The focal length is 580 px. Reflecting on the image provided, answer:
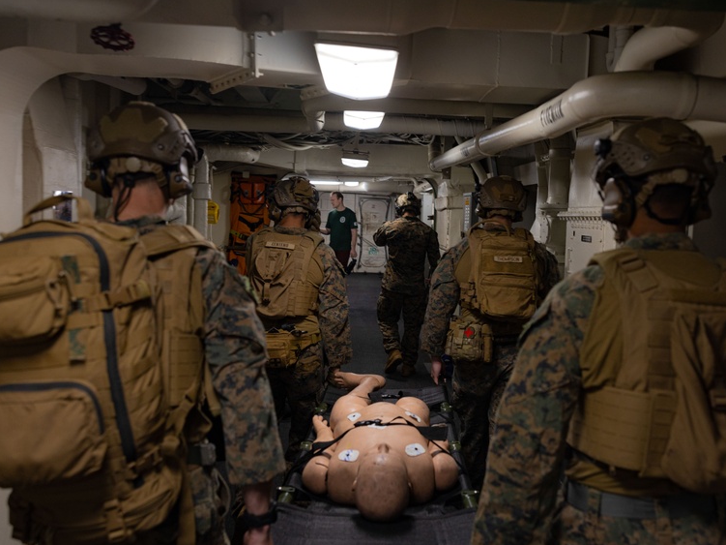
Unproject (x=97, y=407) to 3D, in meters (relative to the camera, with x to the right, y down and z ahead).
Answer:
(-0.66, 0.33, 1.50)

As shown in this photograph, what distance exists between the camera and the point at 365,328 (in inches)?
358

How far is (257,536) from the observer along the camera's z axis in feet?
6.06

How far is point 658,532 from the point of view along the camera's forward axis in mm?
1498

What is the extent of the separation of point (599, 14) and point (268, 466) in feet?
6.28

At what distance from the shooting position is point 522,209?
3963 millimetres

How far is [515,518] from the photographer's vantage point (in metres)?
1.53

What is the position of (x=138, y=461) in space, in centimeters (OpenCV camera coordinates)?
(-60, 51, 162)

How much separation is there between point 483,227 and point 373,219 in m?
14.9

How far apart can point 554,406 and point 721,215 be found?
1.47 metres

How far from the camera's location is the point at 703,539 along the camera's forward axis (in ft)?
4.87

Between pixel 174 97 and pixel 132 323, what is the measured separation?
5.17 meters

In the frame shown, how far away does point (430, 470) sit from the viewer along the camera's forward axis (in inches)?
115

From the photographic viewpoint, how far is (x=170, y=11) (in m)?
2.15

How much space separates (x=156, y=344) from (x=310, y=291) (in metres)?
2.25

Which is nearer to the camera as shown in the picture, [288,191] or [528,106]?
[288,191]

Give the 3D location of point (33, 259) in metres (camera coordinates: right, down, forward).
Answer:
(-0.80, -0.03, 1.47)

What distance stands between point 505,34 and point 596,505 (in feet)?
10.8

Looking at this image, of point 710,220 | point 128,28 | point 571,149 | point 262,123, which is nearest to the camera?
point 710,220

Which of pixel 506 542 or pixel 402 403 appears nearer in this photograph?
pixel 506 542

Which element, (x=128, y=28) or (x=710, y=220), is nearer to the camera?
(x=710, y=220)

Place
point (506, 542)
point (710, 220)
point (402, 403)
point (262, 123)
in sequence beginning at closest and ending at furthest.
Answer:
point (506, 542)
point (710, 220)
point (402, 403)
point (262, 123)

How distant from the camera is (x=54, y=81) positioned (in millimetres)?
3584
